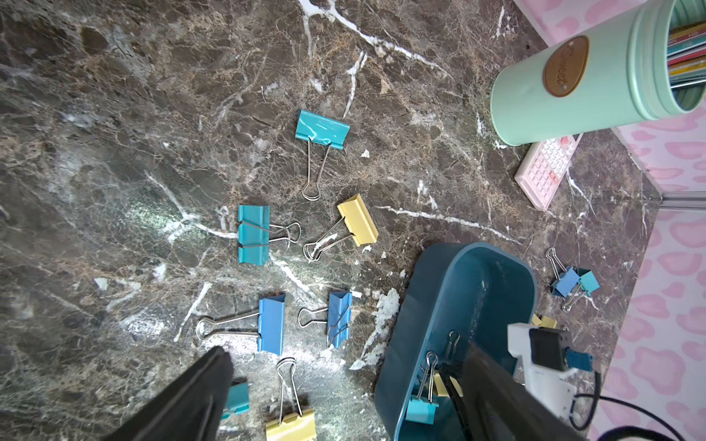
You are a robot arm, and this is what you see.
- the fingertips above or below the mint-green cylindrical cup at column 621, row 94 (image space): Below.
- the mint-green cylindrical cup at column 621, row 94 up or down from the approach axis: Up.
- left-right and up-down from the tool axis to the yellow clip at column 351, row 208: 0.7 centimeters to the right, 2.0 centimeters down.
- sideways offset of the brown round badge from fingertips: 23.5 centimeters to the right.
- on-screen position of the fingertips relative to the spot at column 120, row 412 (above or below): Above.
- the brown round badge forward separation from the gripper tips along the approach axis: 24.2 centimeters.
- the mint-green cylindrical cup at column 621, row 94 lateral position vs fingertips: 26.2 centimeters to the right.
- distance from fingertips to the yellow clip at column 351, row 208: 17.7 centimeters.
